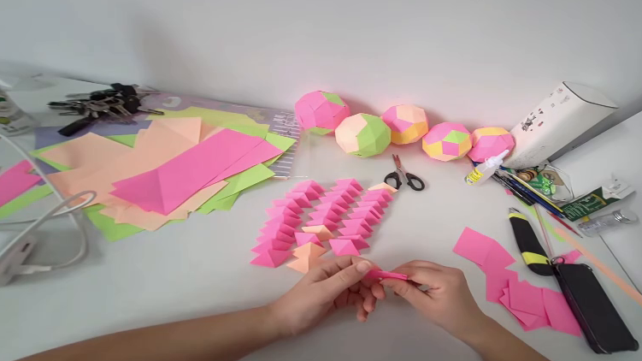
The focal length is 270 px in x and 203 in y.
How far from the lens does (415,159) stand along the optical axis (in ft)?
1.671

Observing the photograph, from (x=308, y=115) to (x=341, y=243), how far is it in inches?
11.16

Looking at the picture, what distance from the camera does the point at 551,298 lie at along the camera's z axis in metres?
0.313

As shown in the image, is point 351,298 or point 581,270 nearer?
point 351,298

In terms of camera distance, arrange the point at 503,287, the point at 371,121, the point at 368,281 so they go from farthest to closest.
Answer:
the point at 371,121 → the point at 503,287 → the point at 368,281

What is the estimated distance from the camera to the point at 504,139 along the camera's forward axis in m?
0.465

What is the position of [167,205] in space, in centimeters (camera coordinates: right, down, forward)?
(-18.8, 4.5, 39.8)

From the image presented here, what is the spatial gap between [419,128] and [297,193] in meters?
0.259

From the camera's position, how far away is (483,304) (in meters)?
0.306

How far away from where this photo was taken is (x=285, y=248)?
13.92 inches

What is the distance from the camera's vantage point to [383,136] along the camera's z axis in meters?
0.441

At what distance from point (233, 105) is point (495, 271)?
22.90 inches

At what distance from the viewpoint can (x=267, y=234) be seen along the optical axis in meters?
0.358

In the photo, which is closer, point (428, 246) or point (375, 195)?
point (428, 246)

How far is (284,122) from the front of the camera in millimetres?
547

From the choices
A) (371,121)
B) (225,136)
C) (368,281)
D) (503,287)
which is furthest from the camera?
(225,136)

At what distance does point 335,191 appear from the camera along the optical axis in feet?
1.371

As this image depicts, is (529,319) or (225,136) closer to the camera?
(529,319)

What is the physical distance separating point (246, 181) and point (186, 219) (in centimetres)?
9.9

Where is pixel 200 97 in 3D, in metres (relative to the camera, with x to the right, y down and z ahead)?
(-0.205, -0.195, 0.575)

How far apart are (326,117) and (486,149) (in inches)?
12.11

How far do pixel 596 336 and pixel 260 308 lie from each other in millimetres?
424

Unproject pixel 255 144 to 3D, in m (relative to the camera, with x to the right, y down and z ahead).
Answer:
(-0.099, -0.075, 0.487)
